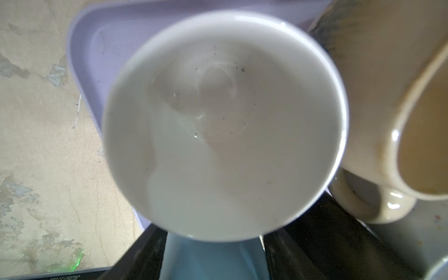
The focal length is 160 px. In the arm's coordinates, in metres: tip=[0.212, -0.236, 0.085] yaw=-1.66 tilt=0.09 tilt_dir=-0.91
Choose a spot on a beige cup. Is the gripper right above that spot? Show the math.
Beige cup: at (383, 40)
Spot straight below the gripper: (208, 158)
Offset right in the picture: about 0.056 m
Offset up in the picture: about 0.090 m
Picture right, in the arm's axes = (cos(yaw), sin(yaw)) = (cos(-1.66), sin(-1.66)) = (-0.089, -0.996)
Picture up, in the arm's axes = (-sin(yaw), cos(yaw)) = (0.996, -0.089)
Move = offset right * picture right + offset up * picture up = 0.056 * (-0.089, -0.996) + 0.090 * (0.996, -0.089) = (0.085, -0.064) m
Goal = tip + move = (0.212, -0.236) + (0.085, -0.064) = (0.297, -0.300) m
Length of the move = sqrt(0.085^2 + (-0.064)^2) = 0.106 m
Lined up (within 0.02 m)? 0.106 >= 0.02, so no
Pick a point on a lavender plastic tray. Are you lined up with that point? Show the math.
Lavender plastic tray: at (111, 28)
Spot straight below the gripper: (208, 158)
Offset right in the picture: about -0.068 m
Offset up in the picture: about 0.105 m
Picture right, in the arm's axes = (cos(yaw), sin(yaw)) = (cos(-1.66), sin(-1.66)) = (-0.089, -0.996)
Picture up, in the arm's axes = (-sin(yaw), cos(yaw)) = (0.996, -0.089)
Move = offset right * picture right + offset up * picture up = -0.068 * (-0.089, -0.996) + 0.105 * (0.996, -0.089) = (0.111, 0.058) m
Goal = tip + move = (0.212, -0.236) + (0.111, 0.058) = (0.323, -0.178) m
Length of the move = sqrt(0.111^2 + 0.058^2) = 0.125 m
Lined up (within 0.02 m)? 0.125 >= 0.02, so no
